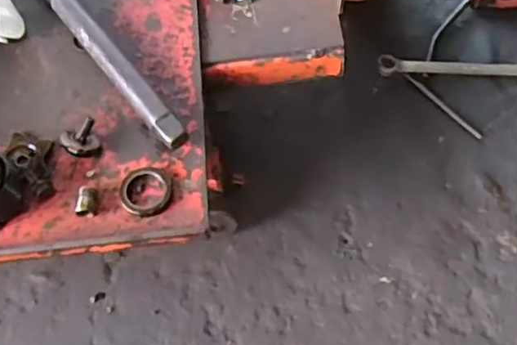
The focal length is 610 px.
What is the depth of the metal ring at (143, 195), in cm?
32.2
